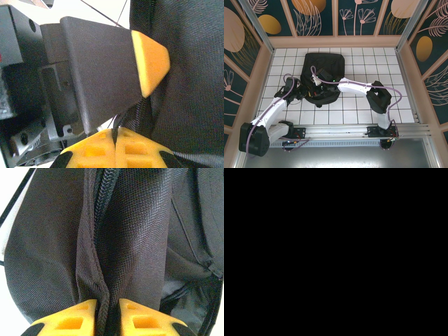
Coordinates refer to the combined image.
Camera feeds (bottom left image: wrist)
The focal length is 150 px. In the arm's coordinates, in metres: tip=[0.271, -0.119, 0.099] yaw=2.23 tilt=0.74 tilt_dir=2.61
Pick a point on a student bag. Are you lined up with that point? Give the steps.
Student bag: at (137, 234)
Spot straight below the gripper: (73, 284)
Gap right in the picture ≈ 0.015 m
Gap up in the picture ≈ 0.044 m
Picture right, in the arm's axes = (cos(yaw), sin(yaw)) = (cos(2.23), sin(2.23)) = (-0.612, 0.790)
Picture up, in the arm's axes = (-sin(yaw), cos(yaw)) = (-0.790, -0.612)
Move = gap right × picture right + gap up × picture up = 0.015 × (-0.612, 0.790) + 0.044 × (-0.790, -0.612) = (-0.044, -0.015) m
Goal = tip + move = (0.271, -0.119) + (-0.044, -0.015) = (0.227, -0.134) m
Distance to move = √((-0.044)² + (-0.015)²) = 0.046 m
Lined up (within 0.02 m)? 0.046 ≥ 0.02, so no
